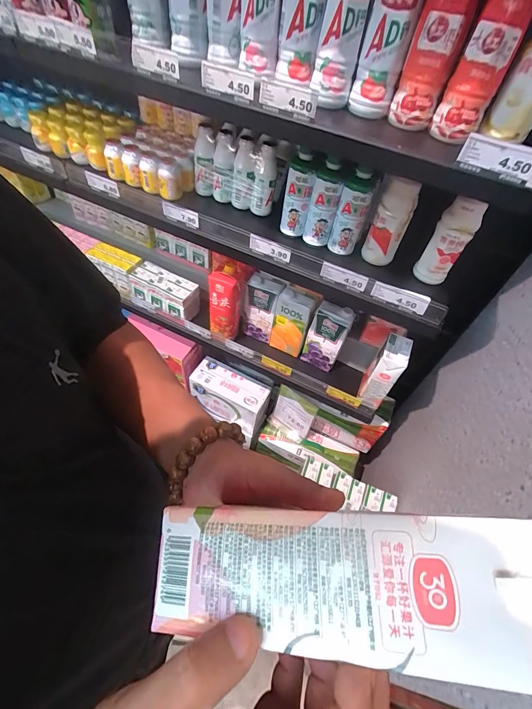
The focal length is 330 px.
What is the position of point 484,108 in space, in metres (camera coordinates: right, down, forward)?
(0.285, -0.322, 0.432)

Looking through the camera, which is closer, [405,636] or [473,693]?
[405,636]

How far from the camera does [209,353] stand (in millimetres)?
1166

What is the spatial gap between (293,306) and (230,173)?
33.2 centimetres

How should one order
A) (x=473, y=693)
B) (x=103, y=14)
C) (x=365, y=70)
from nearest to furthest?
(x=473, y=693), (x=365, y=70), (x=103, y=14)

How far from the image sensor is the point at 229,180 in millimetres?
730

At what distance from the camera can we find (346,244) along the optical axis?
0.677 meters

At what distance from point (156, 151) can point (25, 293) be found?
0.665 m

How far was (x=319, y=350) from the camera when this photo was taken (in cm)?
89.4

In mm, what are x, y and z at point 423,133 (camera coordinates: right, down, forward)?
(233, -328, 491)

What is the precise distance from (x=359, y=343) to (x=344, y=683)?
0.800 m

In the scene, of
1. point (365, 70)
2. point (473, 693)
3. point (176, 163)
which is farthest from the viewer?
point (176, 163)

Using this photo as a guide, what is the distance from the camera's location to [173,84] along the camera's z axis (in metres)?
0.533

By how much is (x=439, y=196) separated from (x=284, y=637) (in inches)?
24.81

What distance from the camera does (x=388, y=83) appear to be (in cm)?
47.7

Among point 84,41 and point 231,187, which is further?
point 231,187

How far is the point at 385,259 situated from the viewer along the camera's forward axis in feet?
2.229

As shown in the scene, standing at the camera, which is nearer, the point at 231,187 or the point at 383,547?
the point at 383,547

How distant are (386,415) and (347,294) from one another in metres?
0.550

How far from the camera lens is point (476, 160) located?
1.376 ft

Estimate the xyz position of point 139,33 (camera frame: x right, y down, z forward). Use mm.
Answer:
(-214, -542, 558)

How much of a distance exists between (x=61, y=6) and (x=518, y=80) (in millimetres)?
677

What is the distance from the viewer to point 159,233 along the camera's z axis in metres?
0.973
